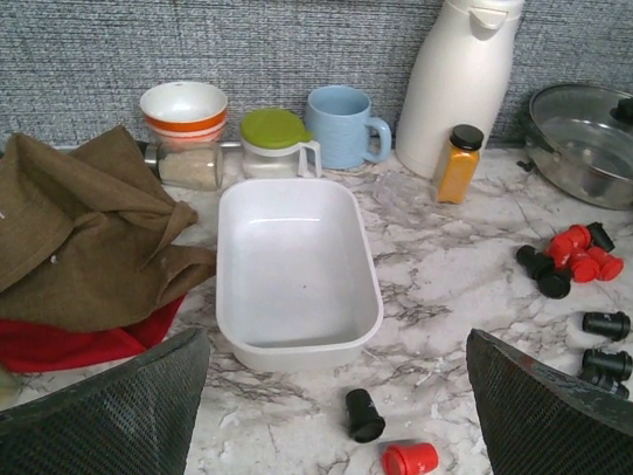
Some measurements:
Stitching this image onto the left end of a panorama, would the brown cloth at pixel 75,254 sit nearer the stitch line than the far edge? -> no
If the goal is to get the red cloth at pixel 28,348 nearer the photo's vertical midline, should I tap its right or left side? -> left
